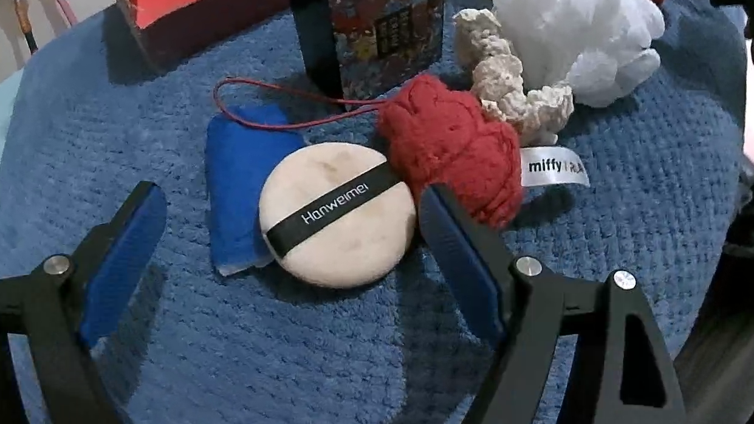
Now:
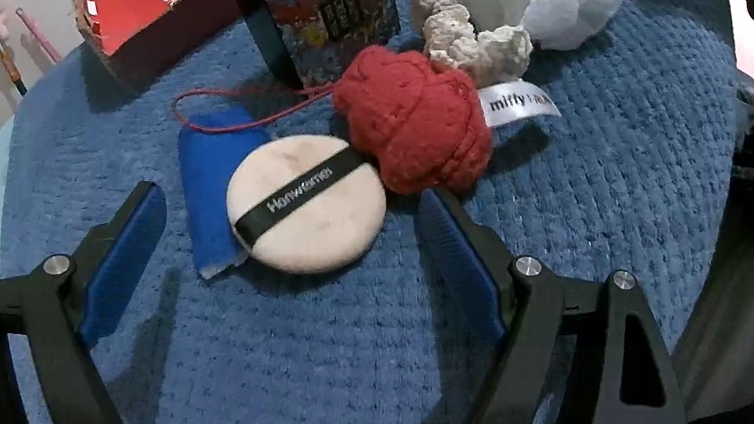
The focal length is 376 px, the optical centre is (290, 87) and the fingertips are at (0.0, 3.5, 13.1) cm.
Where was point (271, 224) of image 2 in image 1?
[305, 237]
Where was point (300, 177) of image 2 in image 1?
[336, 190]
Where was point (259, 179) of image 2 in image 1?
[294, 186]
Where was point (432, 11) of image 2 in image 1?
[483, 53]
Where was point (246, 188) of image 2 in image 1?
[282, 194]
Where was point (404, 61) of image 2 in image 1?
[457, 102]
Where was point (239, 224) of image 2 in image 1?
[271, 232]
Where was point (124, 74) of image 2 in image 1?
[152, 49]
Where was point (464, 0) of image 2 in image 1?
[515, 46]
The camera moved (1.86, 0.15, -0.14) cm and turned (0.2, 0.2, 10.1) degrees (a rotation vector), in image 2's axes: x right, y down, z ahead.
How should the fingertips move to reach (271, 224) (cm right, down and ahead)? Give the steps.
Same point in image 1: (305, 237)
Lens distortion: small
With the camera's turn undone = (305, 237) rotated by (-0.2, -0.2, -10.1) degrees = (330, 234)
Shift in x = 330 - 271 = 59 px
Pixels from centre = 330 - 290 = 40 px
Depth = (focal length · move right - pixels from centre · move ahead) / shift = (376 · 1.86 - 40 · (-0.14)) / 59 = (699.36 - (-5.6)) / 59 = 704.96 / 59 = 11.9 cm
Right of the camera ≈ -0.6 cm
Down from the camera ≈ 4.5 cm
Offset = (right, down, depth) - fingertips = (-0.6, 4.5, 11.9) - (0.0, 3.5, 13.1) = (-0.6, 1.0, -1.2) cm
Would closing now pinch that exact spot? yes
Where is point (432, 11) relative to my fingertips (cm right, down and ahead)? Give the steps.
Same point in image 1: (483, 53)
Lens distortion: too large to triangulate
Depth ≈ 14.2 cm
Right of the camera ≈ 5.7 cm
Down from the camera ≈ -3.1 cm
Offset = (right, down, depth) - fingertips = (5.7, -3.1, 14.2) - (0.0, 3.5, 13.1) = (5.7, -6.6, 1.1) cm
Would closing now pinch that exact spot? no
